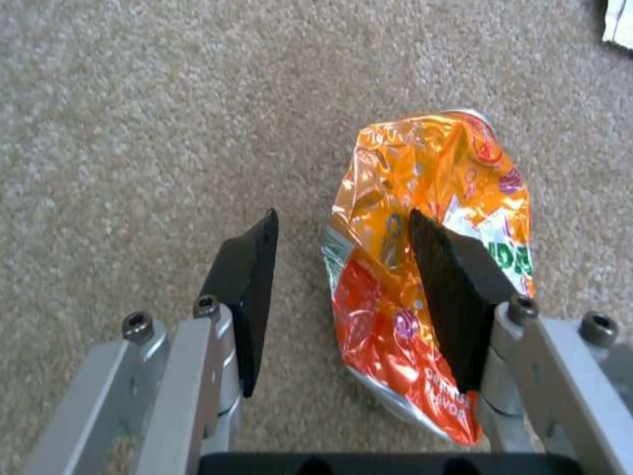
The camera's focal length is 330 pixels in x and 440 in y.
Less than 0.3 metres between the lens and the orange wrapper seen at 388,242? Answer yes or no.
yes
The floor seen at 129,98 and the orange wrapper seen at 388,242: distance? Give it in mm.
136 millimetres
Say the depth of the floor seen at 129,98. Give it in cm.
16.2 centimetres
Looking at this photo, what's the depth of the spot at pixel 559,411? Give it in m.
0.062 metres
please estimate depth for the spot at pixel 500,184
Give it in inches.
5.5 inches
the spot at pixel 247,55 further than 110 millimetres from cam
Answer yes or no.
yes
